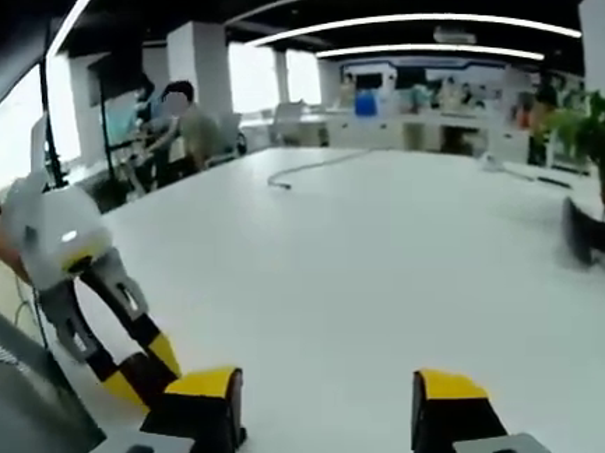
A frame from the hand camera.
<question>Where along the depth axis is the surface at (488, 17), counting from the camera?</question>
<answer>113.5 in</answer>
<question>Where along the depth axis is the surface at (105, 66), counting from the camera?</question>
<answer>53.0 in</answer>
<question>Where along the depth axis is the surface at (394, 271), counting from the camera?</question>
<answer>14.4 in</answer>
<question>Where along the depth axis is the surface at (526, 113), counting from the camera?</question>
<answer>75.0 in</answer>
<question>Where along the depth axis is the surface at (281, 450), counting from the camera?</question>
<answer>6.7 in</answer>
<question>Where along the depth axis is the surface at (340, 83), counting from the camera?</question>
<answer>201.2 in</answer>
